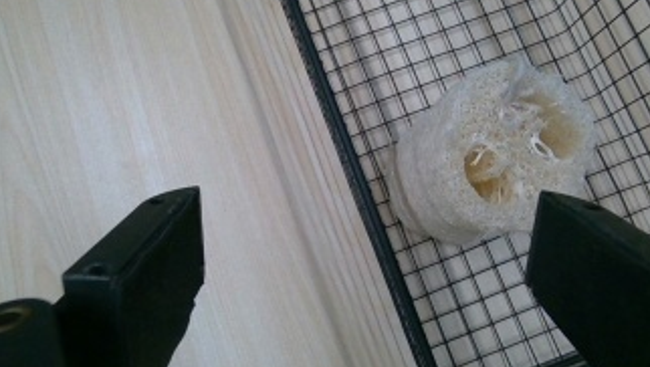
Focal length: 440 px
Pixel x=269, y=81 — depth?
About 24.8 centimeters.

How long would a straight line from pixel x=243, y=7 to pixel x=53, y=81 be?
About 11.8 centimeters.

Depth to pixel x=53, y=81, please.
About 25.0 centimeters.

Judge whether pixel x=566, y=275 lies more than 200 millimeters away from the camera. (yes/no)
No.

